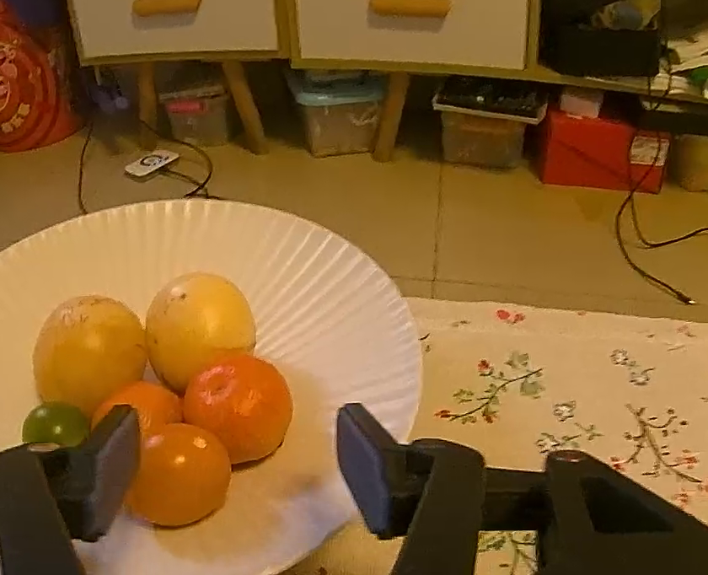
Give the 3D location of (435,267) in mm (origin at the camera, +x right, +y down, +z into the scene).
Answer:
(112, -27, 858)

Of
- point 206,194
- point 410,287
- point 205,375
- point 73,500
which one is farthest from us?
point 206,194

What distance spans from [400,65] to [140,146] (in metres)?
0.53

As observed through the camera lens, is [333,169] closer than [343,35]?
No

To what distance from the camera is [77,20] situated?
37.02 inches

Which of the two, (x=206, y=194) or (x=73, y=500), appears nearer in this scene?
(x=73, y=500)

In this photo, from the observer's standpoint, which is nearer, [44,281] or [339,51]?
[44,281]

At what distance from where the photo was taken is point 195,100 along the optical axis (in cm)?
107.2

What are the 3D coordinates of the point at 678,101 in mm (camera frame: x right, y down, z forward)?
(537, -288, 889)

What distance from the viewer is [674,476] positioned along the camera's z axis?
21.9cm

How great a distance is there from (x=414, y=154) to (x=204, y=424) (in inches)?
37.91

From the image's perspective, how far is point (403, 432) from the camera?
7.74 inches

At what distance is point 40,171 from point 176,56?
371mm

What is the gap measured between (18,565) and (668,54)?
3.444 ft

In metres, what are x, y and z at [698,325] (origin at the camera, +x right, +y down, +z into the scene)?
(0.182, 0.020, 0.293)

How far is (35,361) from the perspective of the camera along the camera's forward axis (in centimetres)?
22.2

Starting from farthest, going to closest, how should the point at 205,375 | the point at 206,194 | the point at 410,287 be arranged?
the point at 206,194 → the point at 410,287 → the point at 205,375

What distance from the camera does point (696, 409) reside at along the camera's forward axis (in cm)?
24.7

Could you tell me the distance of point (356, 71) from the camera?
102.5 cm

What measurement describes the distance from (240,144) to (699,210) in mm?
844

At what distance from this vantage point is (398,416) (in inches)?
8.09

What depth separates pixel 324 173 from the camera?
1.05 m

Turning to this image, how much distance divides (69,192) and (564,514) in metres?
1.10
